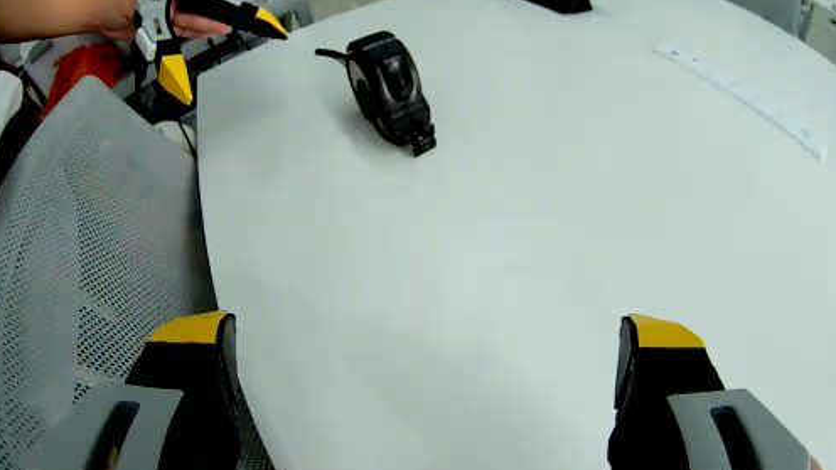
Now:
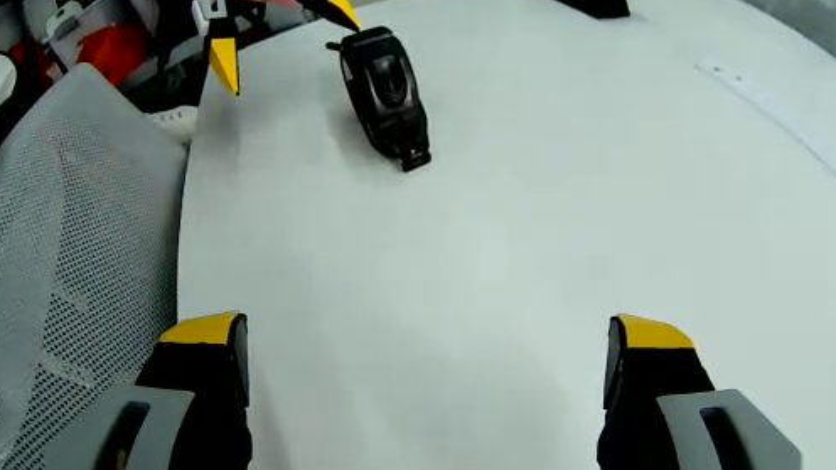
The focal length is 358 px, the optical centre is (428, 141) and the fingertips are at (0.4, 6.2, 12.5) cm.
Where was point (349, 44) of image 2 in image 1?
[359, 48]
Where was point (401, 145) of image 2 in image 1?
[410, 134]
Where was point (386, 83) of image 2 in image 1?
[398, 80]
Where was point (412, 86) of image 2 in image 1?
[416, 83]
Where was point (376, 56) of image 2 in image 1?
[386, 57]
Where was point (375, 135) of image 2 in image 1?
[385, 127]
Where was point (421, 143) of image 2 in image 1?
[427, 131]
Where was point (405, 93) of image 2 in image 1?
[411, 89]
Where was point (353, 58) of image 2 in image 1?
[364, 60]
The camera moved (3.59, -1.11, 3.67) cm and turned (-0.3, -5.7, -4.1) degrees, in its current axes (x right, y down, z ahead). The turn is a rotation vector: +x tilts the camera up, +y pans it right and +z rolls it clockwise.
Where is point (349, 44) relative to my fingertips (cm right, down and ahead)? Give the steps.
In image 1: (359, 48)
Lens distortion: small
Corrected for the turn = (359, 48) rotated by (0.3, 5.7, 4.1) degrees = (402, 44)
Shift in x = 402 - 349 = 53 px
Pixels from centre = 402 - 428 = -26 px
Depth = (focal length * move right - pixels from centre * move ahead) / shift = (358 * 3.59 - (-26) * 3.67) / 53 = (1285.22 - (-95.42)) / 53 = 1380.64 / 53 = 26.0 cm
Right of the camera ≈ -6.0 cm
Down from the camera ≈ -7.3 cm
Offset = (right, down, depth) - fingertips = (-6.0, -7.3, 26.0) - (0.4, 6.2, 12.5) = (-6.4, -13.5, 13.5) cm
Is that point where the fingertips would close? no
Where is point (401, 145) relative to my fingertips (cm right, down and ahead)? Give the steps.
In image 1: (410, 134)
Lens distortion: small
Corrected for the turn = (410, 134) rotated by (0.3, 5.7, 4.1) degrees = (446, 132)
Shift in x = 446 - 401 = 45 px
Pixels from centre = 446 - 428 = 18 px
Depth = (focal length * move right - pixels from centre * move ahead) / shift = (358 * 3.59 - 18 * 3.67) / 45 = (1285.22 - 66.06) / 45 = 1219.16 / 45 = 27.1 cm
Right of the camera = (x - centre x) * depth / focal length = (401 - 428) * 27.1 / 358 = -2.0 cm
Down from the camera = (y - centre y) * depth / focal length = (145 - 141) * 27.1 / 358 = 0.3 cm
Offset = (right, down, depth) - fingertips = (-2.0, 0.3, 27.1) - (0.4, 6.2, 12.5) = (-2.4, -5.9, 14.6) cm
Is that point where the fingertips would close? no
